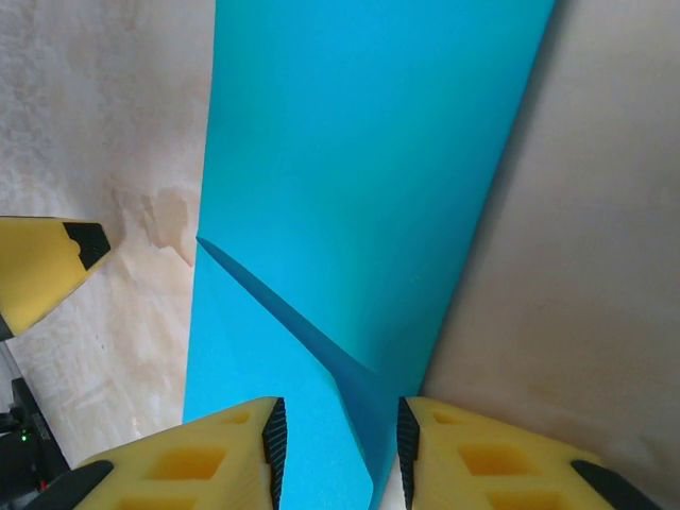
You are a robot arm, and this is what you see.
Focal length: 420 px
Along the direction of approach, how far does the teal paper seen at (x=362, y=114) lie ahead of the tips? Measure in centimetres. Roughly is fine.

3 cm

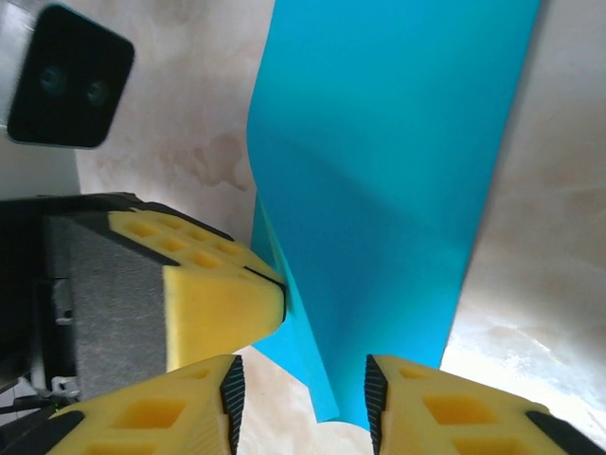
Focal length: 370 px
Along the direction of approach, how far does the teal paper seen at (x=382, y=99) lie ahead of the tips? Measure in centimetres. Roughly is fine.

7 cm

